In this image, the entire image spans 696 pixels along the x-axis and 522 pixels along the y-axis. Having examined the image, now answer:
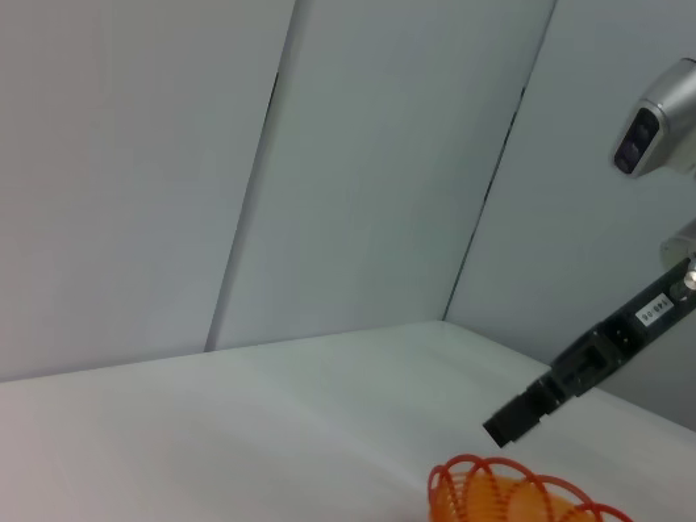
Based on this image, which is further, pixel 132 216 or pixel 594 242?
pixel 594 242

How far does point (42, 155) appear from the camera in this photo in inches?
17.10

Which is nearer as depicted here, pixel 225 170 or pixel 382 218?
pixel 225 170

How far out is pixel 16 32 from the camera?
39.7 cm

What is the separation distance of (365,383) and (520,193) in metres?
0.364

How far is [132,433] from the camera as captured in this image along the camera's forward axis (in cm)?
46.0

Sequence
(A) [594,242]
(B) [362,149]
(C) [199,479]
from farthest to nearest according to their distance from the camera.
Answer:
(A) [594,242] → (B) [362,149] → (C) [199,479]

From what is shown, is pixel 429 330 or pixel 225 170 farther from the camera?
pixel 429 330

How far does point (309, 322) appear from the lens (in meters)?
0.721

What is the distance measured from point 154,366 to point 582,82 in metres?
0.573

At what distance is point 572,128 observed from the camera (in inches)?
34.96

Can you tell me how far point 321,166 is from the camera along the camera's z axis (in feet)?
2.111

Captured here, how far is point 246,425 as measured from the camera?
51.5 centimetres

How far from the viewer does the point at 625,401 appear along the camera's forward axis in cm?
85.9

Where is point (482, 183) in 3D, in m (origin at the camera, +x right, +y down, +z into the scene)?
(0.151, -0.088, 0.906)

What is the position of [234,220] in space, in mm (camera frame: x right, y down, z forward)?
(-82, -30, 581)

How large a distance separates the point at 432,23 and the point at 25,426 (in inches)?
18.34

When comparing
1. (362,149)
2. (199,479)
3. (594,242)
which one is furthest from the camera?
(594,242)

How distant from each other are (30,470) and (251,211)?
25.8 cm

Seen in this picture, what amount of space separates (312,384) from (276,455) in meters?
0.137

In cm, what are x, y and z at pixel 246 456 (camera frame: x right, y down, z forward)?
(-6.0, 11.6, 47.5)

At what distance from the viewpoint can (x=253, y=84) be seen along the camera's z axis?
21.37 inches
